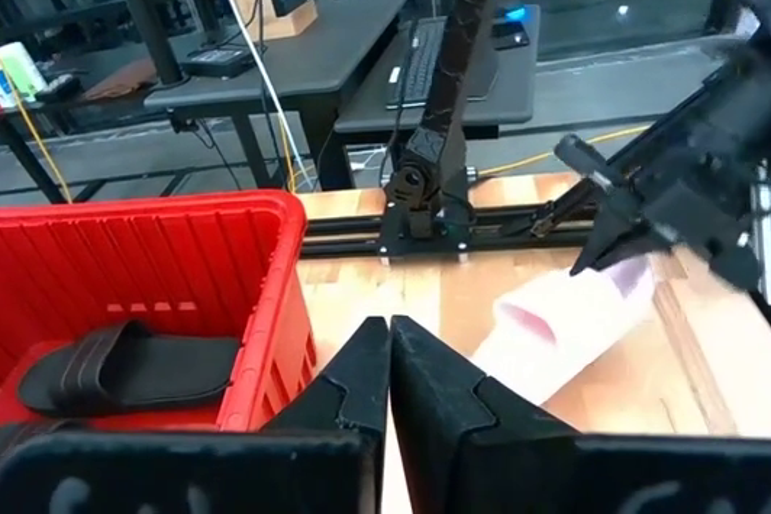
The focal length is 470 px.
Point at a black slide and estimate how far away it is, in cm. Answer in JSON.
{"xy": [131, 369], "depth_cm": 53.5}
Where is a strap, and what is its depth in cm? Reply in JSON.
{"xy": [83, 398], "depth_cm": 49.9}
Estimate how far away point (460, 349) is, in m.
0.530
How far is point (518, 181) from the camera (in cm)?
74.6
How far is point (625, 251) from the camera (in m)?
0.409
